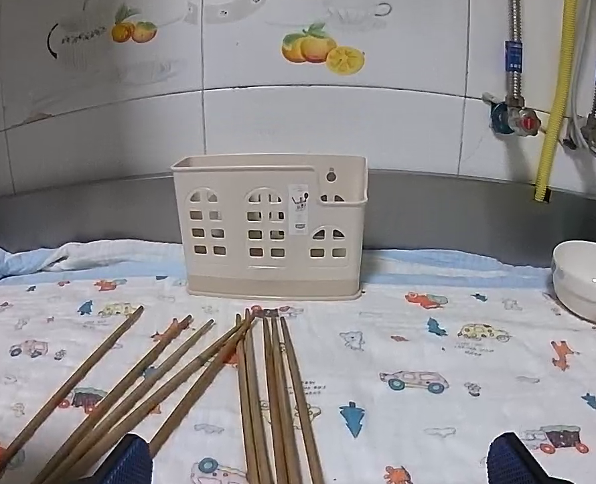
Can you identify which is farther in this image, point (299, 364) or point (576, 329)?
point (576, 329)

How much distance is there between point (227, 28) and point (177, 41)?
2.57 inches

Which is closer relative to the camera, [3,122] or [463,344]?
[463,344]

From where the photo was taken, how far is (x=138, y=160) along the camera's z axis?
1.735ft

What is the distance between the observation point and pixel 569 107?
1.503 ft

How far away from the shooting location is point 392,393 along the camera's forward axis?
0.958 feet

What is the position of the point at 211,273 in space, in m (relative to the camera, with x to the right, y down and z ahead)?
(-0.093, 0.032, 0.434)

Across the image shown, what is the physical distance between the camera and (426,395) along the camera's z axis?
0.288 meters

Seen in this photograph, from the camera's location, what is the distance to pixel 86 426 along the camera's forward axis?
0.834ft

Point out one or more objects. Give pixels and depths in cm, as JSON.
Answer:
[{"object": "cream plastic utensil holder", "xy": [272, 225], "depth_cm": 40.3}]

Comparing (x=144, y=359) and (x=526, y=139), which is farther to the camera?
(x=526, y=139)

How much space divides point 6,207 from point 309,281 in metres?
0.488

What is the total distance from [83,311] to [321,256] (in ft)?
0.886

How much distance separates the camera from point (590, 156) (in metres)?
0.487

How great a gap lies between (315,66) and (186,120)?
0.175 m

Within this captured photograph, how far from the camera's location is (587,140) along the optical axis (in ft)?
1.480

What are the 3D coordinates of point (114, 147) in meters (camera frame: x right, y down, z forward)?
(-0.251, -0.139, 0.522)

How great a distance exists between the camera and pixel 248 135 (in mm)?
515
